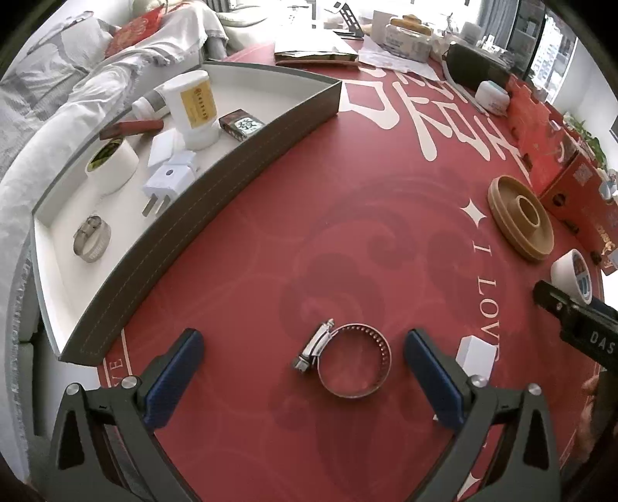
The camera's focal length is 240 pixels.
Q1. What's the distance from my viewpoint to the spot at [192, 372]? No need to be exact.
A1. 9 cm

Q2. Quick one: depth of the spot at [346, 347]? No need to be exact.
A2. 11 cm

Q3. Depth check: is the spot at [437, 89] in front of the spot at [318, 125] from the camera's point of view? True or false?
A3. false

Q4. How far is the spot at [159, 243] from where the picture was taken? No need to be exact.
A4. 11 cm

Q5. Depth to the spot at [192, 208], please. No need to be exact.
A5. 12 cm

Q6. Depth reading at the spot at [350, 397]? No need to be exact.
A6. 10 cm

